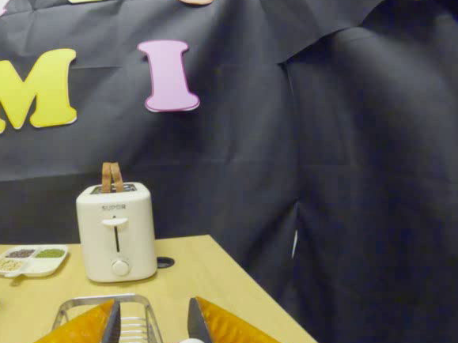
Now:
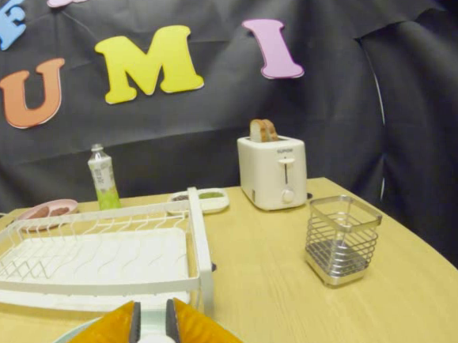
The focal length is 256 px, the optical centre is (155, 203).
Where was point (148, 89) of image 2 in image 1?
[17, 122]
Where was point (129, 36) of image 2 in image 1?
[12, 61]
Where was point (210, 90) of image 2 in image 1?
[82, 125]
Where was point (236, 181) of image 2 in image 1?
hidden
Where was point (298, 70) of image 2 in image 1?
[192, 101]
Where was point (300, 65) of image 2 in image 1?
[197, 96]
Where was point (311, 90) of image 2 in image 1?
[210, 126]
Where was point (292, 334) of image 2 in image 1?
out of view
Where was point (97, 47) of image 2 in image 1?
out of view
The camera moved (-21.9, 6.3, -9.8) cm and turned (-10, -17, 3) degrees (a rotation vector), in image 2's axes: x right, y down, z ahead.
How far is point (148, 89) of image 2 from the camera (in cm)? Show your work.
Match in image 1: (17, 122)
Lens distortion: too large to triangulate
Depth by eye ~ 80.6 cm
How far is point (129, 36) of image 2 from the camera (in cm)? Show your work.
Match in image 1: (12, 61)
Lens distortion: too large to triangulate
Depth by eye ~ 74.2 cm
